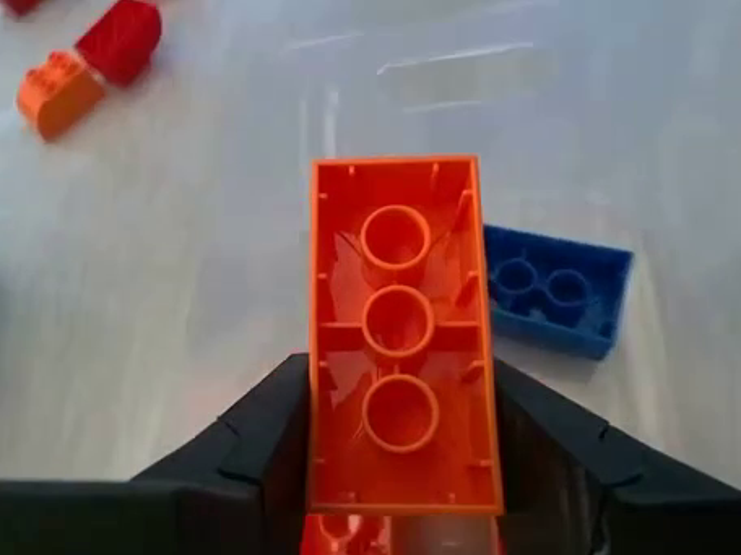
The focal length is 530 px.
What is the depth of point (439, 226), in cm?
10.0
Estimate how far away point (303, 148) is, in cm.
25.7
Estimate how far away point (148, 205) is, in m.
0.268
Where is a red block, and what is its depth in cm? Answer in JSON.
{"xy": [117, 44], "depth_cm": 30.2}
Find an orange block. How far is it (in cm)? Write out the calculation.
Position in the image: (62, 91)
Edges: (26, 118), (85, 68)
Apparent span = sqrt((85 - 26)^2 + (118 - 68)^2) = 77 px
Real span ≈ 4.5 cm
Distance = focal length * real span / apparent span = 530 * 4.5 / 77 = 31.0 cm
